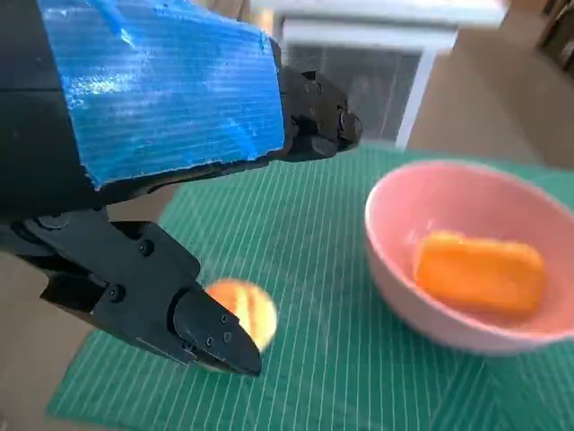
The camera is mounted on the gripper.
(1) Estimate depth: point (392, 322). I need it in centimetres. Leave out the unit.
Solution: 33.6
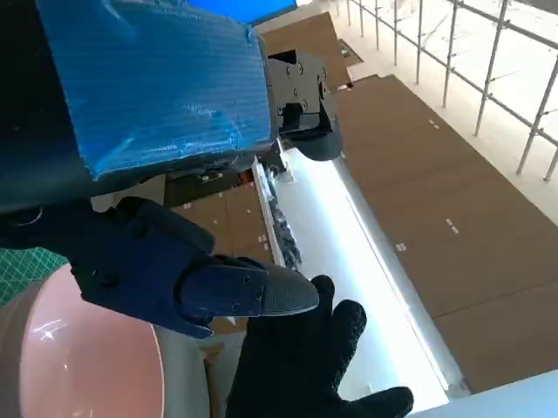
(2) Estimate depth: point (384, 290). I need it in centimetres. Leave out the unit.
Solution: 213.0
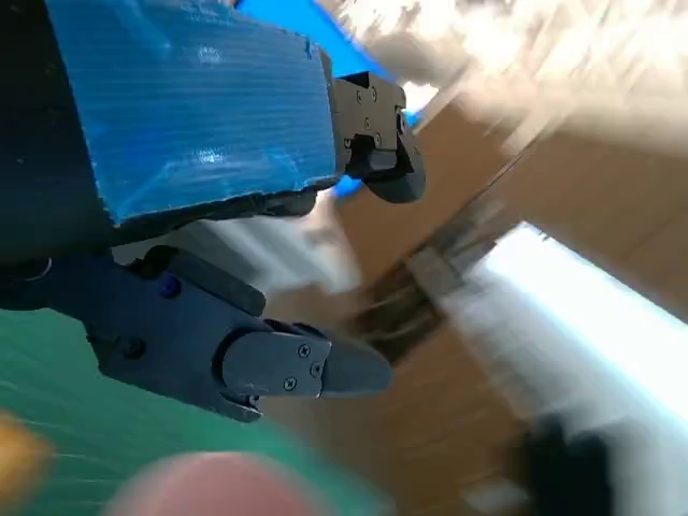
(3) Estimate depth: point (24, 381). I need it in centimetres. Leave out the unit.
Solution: 31.6
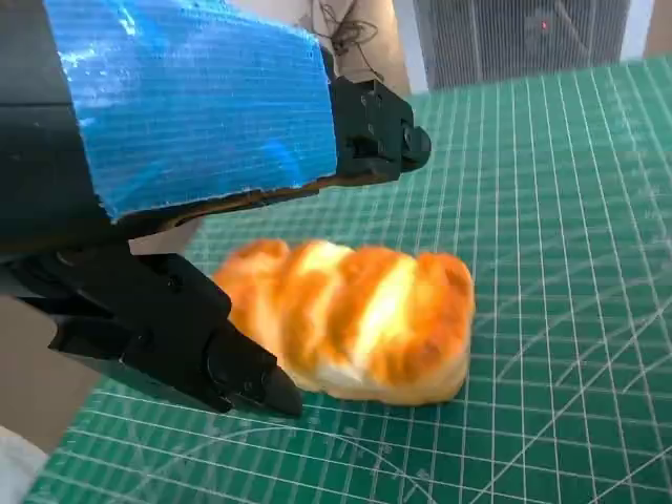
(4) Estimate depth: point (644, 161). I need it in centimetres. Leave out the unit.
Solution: 19.7
